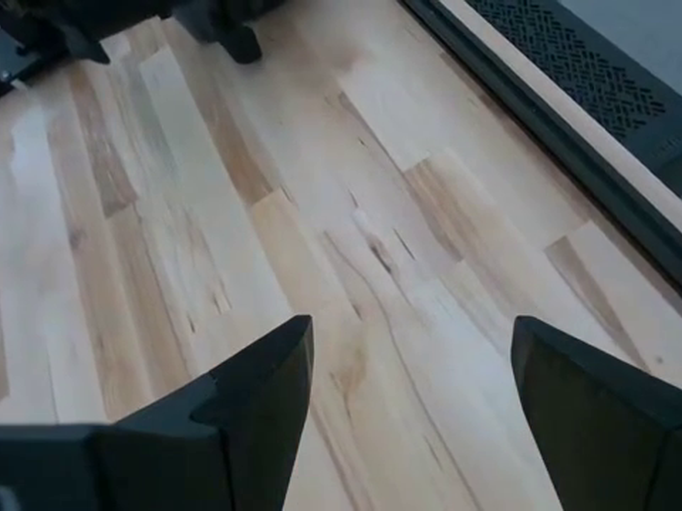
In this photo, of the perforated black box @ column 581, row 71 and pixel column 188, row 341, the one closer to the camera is pixel column 188, row 341.
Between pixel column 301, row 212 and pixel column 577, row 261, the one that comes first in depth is pixel column 577, row 261.
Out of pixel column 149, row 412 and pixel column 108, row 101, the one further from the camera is pixel column 108, row 101.
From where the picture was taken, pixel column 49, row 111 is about 57.2 cm away.
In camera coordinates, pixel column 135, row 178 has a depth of 47.7 cm.
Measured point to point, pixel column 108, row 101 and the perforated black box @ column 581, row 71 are 63.9 cm apart.
